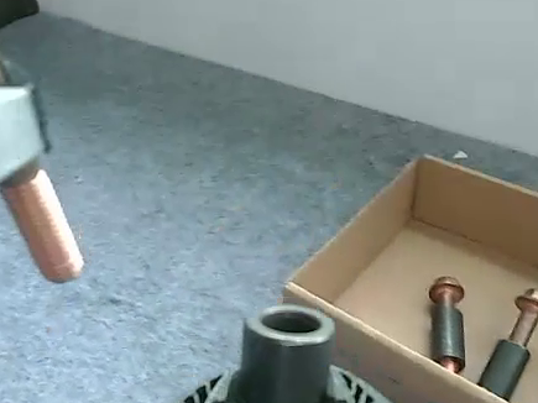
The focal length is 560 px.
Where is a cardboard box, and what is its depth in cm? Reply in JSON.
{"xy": [447, 219], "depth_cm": 37.9}
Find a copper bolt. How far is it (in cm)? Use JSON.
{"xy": [534, 305], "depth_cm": 29.4}
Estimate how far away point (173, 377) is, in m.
0.306
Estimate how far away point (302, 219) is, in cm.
40.0
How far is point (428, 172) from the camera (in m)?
0.366
